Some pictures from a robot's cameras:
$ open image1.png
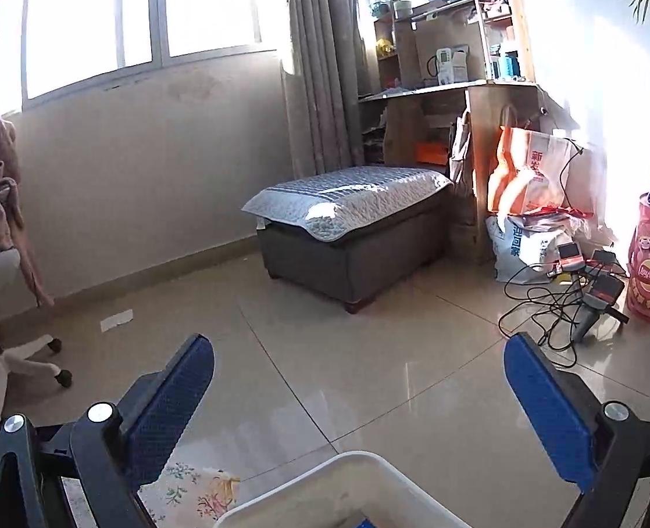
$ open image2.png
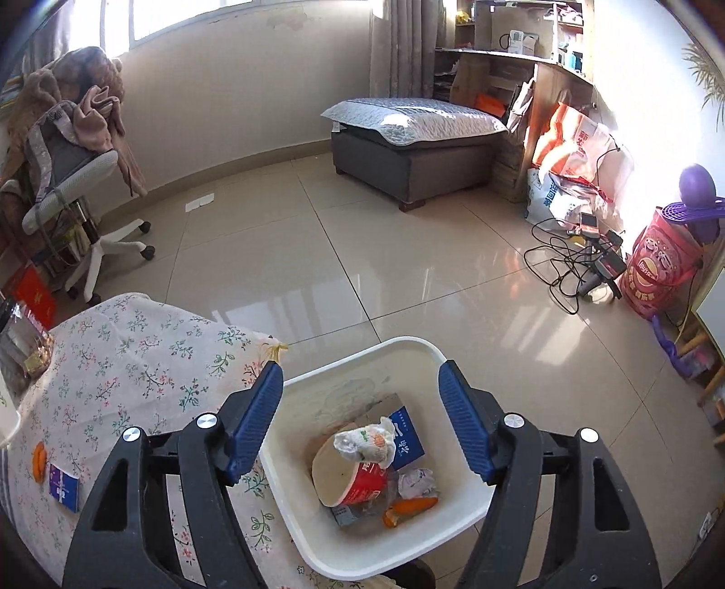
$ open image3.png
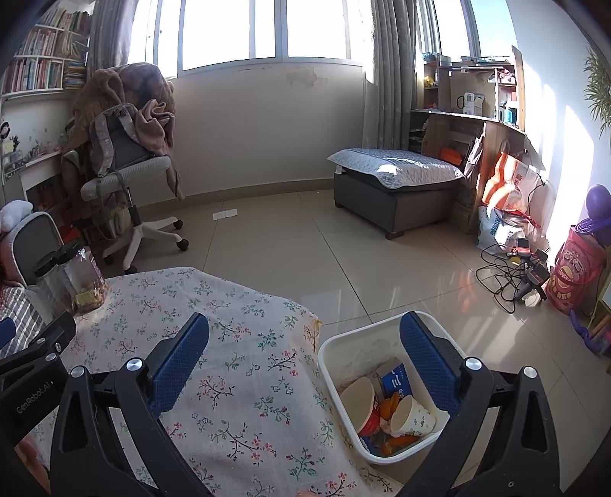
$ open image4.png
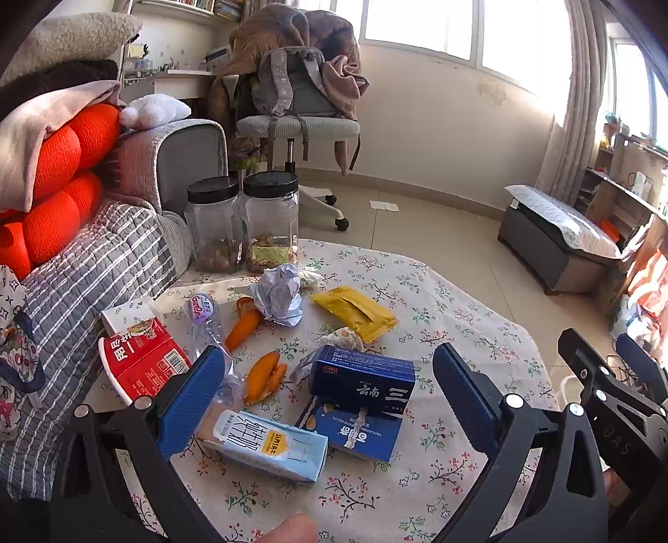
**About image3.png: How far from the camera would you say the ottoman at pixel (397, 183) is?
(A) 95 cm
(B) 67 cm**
(A)

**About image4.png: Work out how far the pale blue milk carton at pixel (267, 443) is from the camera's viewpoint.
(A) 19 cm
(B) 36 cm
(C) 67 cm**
(A)

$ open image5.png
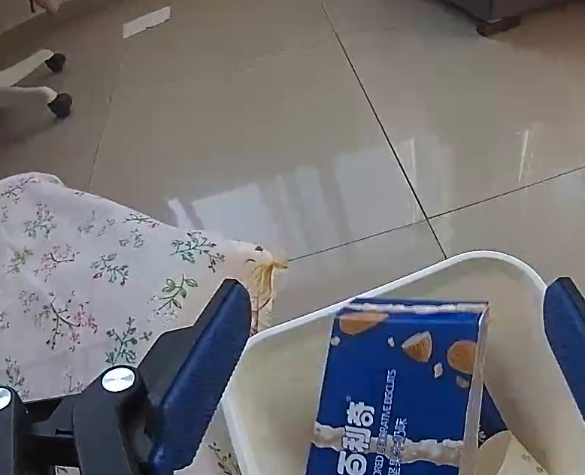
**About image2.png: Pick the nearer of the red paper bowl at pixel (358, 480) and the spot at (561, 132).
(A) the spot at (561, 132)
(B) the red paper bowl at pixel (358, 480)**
(B)

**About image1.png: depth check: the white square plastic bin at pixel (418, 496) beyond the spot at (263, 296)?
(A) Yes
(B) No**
(B)

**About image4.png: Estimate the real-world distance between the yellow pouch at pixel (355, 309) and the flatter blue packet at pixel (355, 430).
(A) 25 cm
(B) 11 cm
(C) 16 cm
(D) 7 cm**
(C)

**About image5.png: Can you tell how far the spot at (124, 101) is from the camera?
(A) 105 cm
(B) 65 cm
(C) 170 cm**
(A)

